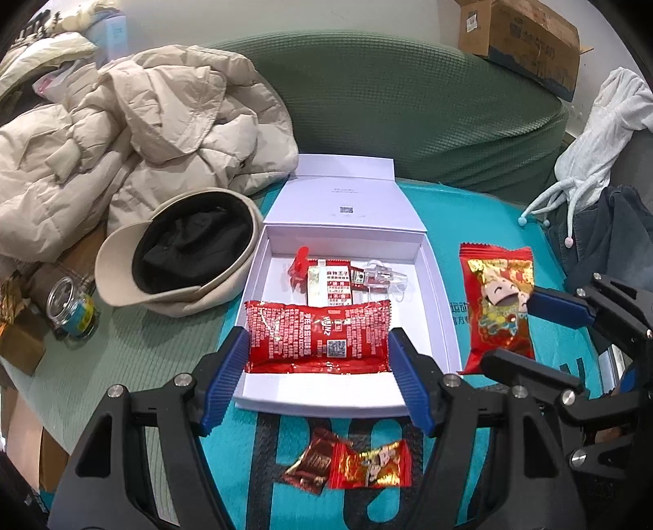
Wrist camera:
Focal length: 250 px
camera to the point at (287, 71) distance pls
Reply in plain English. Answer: The point at (287, 71) lies at roughly 41.7 centimetres from the camera.
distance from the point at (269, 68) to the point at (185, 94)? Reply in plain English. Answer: The 3D distance between the point at (269, 68) and the point at (185, 94) comes to 18.6 centimetres.
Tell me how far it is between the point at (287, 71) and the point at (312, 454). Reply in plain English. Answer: Going straight from the point at (287, 71) to the point at (312, 454) covers 64.0 centimetres.
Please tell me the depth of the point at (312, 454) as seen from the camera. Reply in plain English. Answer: The point at (312, 454) appears at a camera distance of 19.4 centimetres.
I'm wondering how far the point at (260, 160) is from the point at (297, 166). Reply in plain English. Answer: The distance separating the point at (297, 166) and the point at (260, 160) is roughly 7.6 centimetres.
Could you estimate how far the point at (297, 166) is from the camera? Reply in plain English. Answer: Along the camera's viewing axis, the point at (297, 166) is 47.7 centimetres out.
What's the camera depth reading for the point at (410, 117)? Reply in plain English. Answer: By my estimate, the point at (410, 117) is 44.8 centimetres from the camera.
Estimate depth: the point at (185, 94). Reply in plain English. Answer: The distance between the lens and the point at (185, 94) is 36.0 centimetres.
